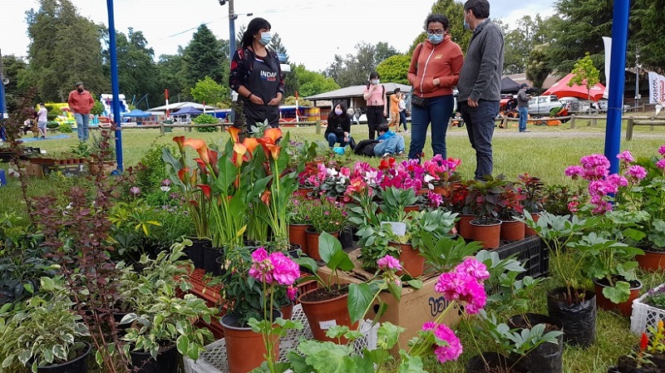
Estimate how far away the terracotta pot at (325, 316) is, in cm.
172.6
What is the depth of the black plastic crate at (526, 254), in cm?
263.3
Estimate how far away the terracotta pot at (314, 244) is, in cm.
254.1
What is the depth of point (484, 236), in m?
2.514
